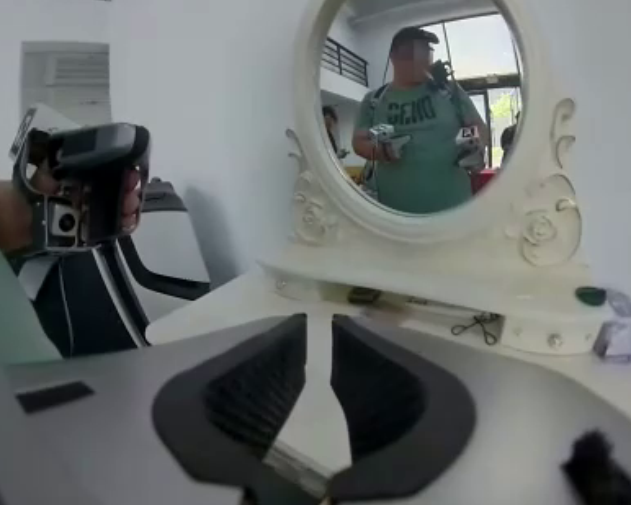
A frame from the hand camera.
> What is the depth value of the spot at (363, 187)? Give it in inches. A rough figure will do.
23 inches
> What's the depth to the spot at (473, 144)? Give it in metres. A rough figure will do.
0.41 metres
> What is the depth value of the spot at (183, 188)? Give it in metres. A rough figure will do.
1.03 metres
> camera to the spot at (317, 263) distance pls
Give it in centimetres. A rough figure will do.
60 centimetres
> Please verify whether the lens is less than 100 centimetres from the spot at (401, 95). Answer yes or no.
yes
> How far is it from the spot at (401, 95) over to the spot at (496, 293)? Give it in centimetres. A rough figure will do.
43 centimetres
